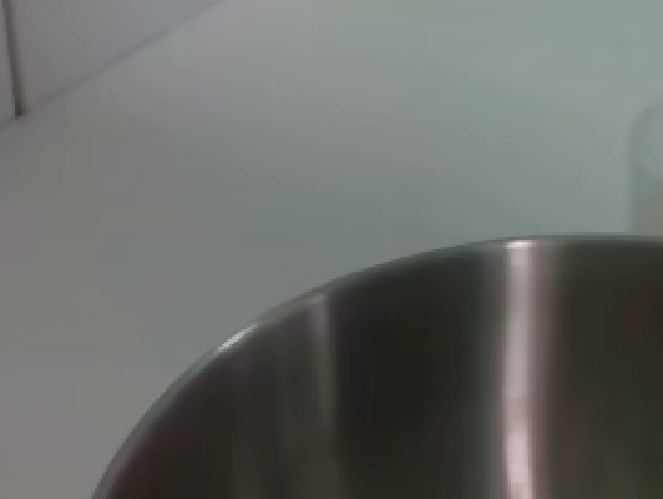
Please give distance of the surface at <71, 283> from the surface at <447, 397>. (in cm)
Roughly 18.0 cm.
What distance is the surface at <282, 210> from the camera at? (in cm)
Roughly 53.9 cm.
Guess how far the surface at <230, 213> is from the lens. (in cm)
Roughly 53.8 cm.
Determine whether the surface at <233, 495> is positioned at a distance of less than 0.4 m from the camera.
Yes.
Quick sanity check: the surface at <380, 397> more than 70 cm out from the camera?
No.
